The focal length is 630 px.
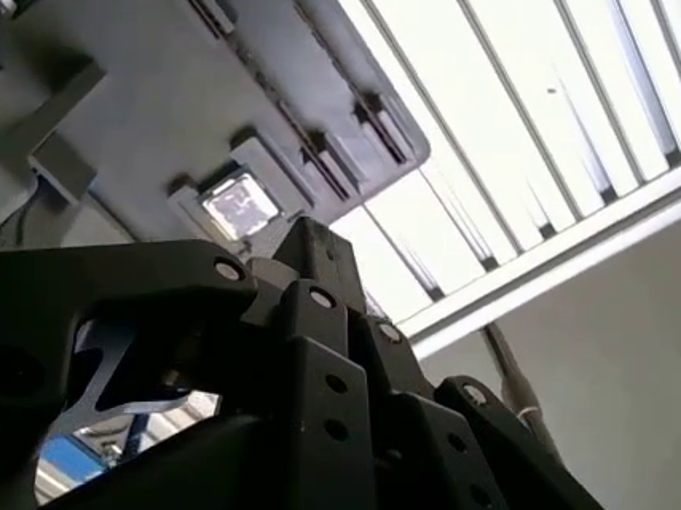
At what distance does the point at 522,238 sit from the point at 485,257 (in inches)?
0.98

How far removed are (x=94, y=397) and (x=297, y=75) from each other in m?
0.266

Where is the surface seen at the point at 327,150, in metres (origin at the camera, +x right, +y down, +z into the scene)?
(-0.007, -0.057, 0.348)

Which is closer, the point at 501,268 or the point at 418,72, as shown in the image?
the point at 418,72

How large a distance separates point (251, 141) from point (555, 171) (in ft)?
0.589

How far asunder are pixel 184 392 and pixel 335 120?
0.856 ft

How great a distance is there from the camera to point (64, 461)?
0.254 meters

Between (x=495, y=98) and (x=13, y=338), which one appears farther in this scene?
(x=495, y=98)

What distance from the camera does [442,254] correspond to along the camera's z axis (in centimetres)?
40.4

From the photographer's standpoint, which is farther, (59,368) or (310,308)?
(310,308)

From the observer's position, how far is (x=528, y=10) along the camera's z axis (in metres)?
0.332

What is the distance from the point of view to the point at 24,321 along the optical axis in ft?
0.247

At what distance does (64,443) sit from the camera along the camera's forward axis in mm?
247

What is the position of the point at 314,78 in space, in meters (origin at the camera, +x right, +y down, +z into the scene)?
(-0.014, -0.092, 0.332)

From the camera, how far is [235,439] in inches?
3.20

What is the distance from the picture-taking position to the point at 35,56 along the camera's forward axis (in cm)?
31.4

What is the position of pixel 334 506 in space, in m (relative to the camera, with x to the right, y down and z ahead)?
(-0.001, 0.028, 0.069)

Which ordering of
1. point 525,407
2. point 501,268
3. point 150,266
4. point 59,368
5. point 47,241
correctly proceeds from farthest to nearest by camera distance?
point 525,407
point 501,268
point 47,241
point 150,266
point 59,368

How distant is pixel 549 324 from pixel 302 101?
2.207 feet

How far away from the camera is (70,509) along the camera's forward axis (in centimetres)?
6.0

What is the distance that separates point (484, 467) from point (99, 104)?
0.303 metres

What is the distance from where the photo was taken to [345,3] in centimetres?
32.2

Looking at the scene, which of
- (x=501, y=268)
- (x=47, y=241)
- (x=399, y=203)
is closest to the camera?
(x=47, y=241)
